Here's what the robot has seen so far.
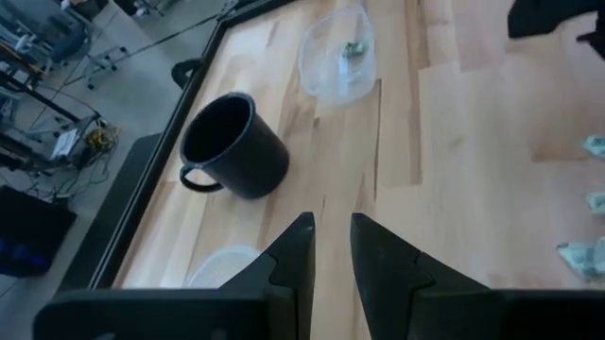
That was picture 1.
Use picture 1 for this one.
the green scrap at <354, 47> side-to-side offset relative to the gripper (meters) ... 0.058 right
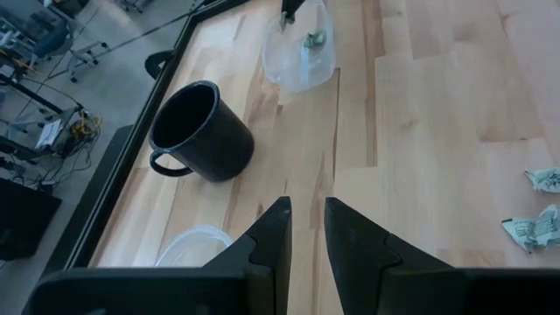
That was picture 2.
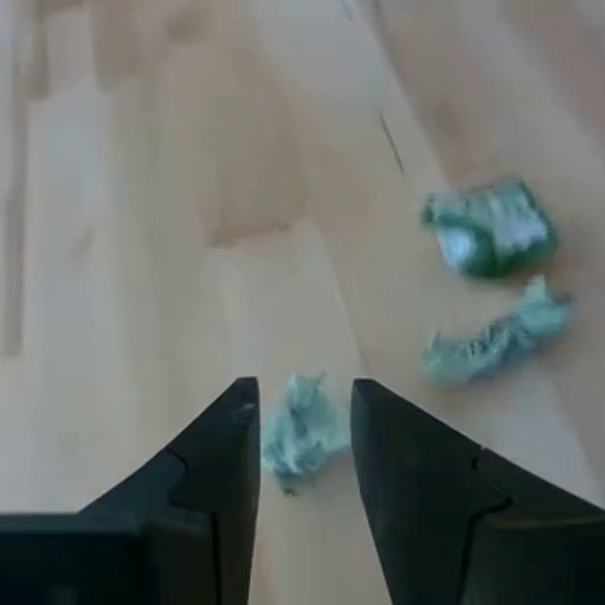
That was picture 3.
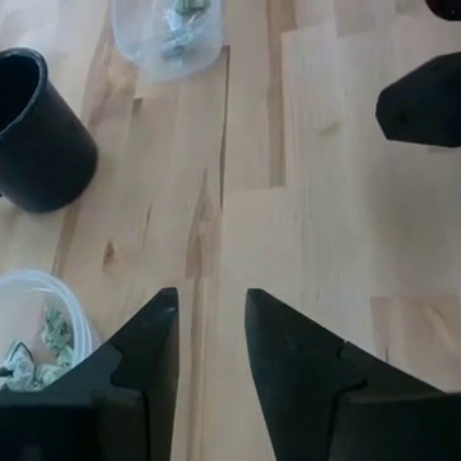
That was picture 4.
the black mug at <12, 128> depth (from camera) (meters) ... 0.269
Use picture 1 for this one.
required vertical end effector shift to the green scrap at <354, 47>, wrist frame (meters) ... 0.074 up
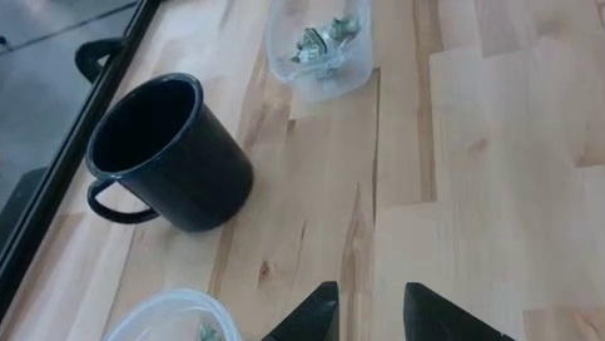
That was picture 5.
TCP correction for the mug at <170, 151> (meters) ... 0.122 left and 0.012 up
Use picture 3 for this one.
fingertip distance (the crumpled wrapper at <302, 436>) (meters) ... 0.040
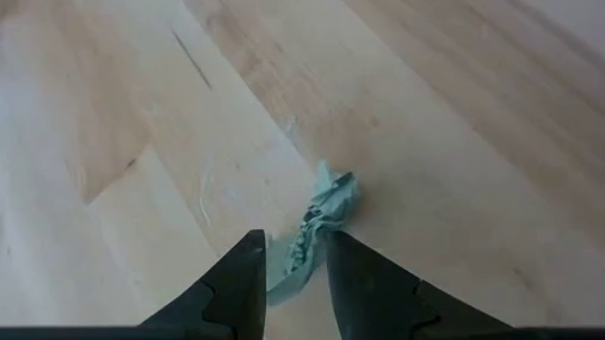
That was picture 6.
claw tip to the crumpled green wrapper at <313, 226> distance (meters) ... 0.010
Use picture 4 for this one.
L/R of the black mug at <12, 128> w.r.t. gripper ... left
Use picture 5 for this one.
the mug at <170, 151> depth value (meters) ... 0.272
